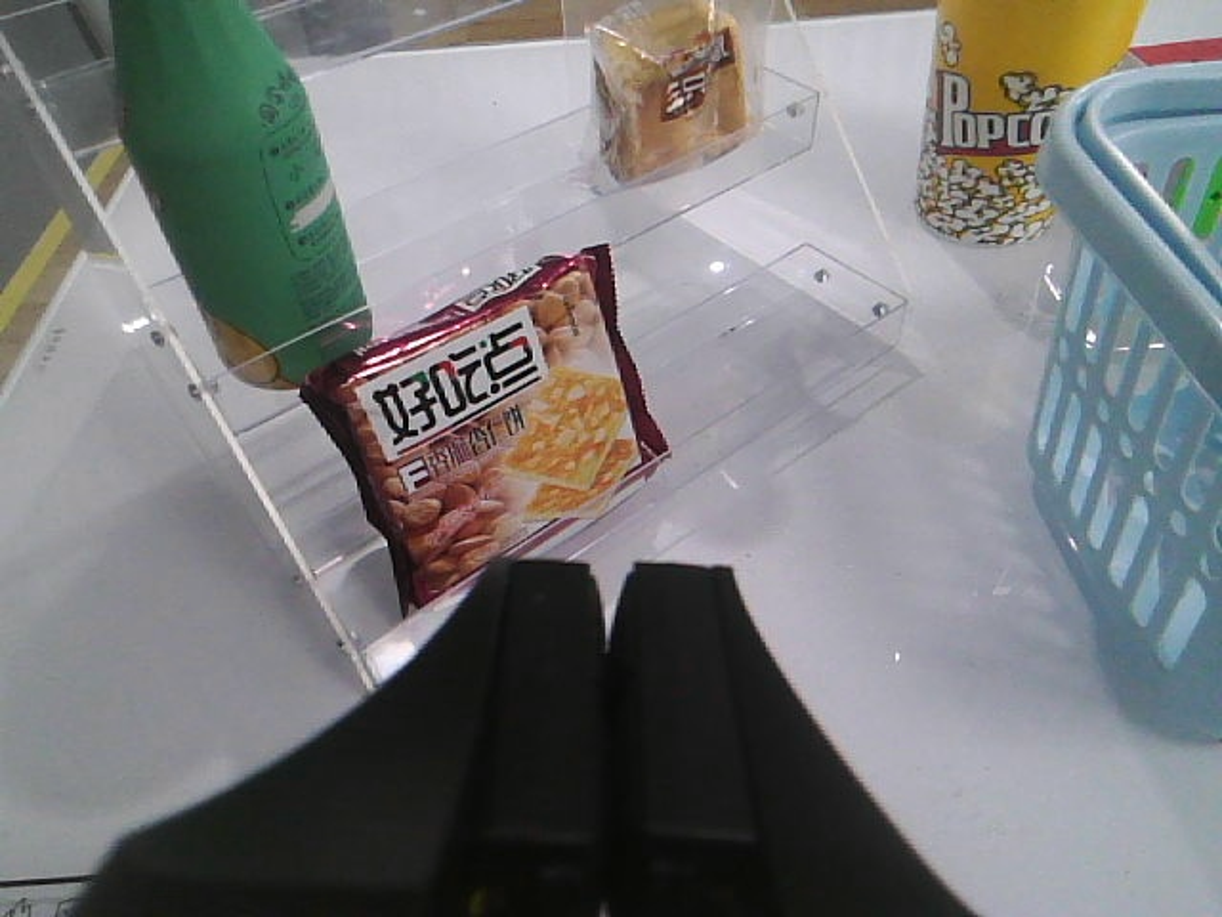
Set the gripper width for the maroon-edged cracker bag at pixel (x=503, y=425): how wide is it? 13.6 centimeters.
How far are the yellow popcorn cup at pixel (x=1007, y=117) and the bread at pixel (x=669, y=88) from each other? 22.0 centimeters.
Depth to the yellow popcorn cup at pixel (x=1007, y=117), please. 53.8 centimeters.
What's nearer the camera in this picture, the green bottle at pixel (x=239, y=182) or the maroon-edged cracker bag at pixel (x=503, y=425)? The green bottle.
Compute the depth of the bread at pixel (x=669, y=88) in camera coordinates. 44.4 centimeters.
